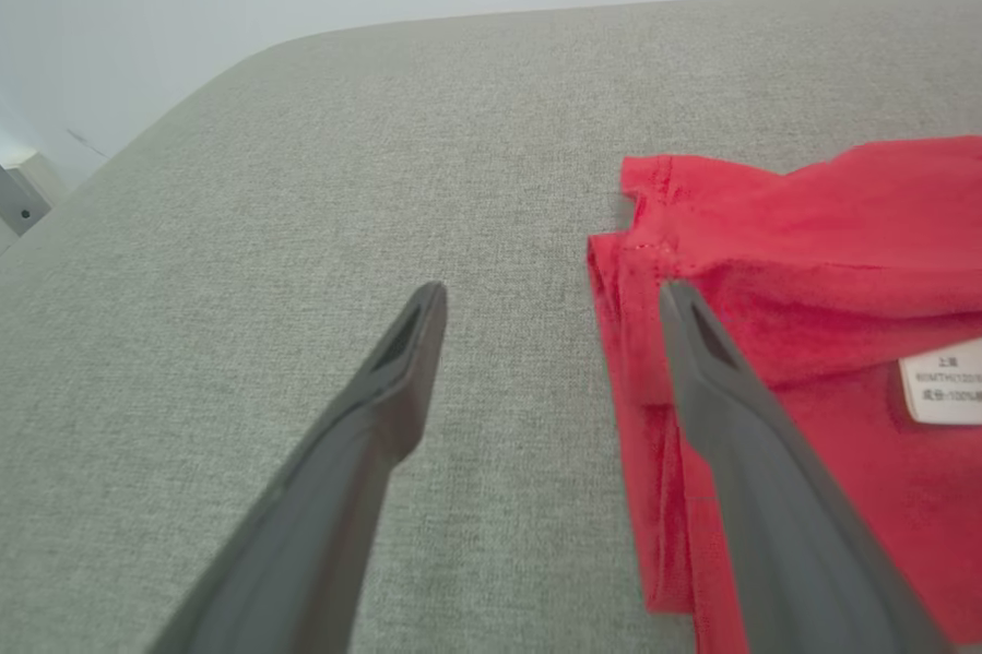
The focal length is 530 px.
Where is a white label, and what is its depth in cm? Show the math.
Location: (949, 380)
Opposite edges: (944, 348), (956, 426)
Size in the image = √((956 − 944)² + (426 − 348)²) = 79 px
Real size ≈ 2.2 cm
Distance from the camera = focal length × real size / size in the image = 530 × 2.2 / 79 = 14.8 cm
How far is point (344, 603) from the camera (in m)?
0.065
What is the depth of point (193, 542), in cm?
15.0
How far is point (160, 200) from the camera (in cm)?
26.4
